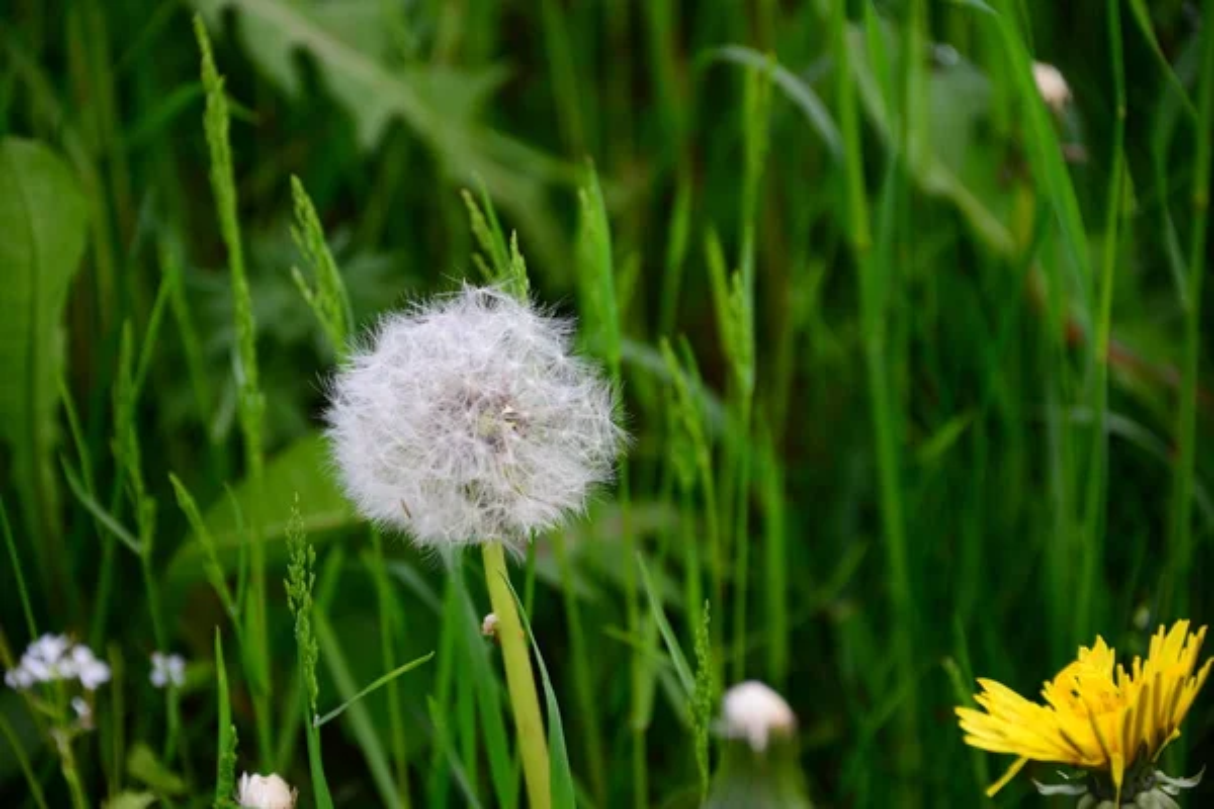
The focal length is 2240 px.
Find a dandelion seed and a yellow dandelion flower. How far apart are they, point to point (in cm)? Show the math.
Dandelion seed: at (472, 421), depth ~ 33.4 cm
Yellow dandelion flower: at (1095, 710), depth ~ 32.1 cm
Difference across the image ~ 9.9 cm
Depth difference = 33.4 - 32.1 = 1.3 cm
Total distance = sqrt(difference across the image**2 + depth difference**2) = sqrt(9.9**2 + 1.3**2) = 10.0 cm
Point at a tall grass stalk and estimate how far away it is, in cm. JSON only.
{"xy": [243, 381], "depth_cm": 39.6}
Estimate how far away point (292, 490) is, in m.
0.47
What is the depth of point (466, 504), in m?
0.33
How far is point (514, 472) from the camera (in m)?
0.33
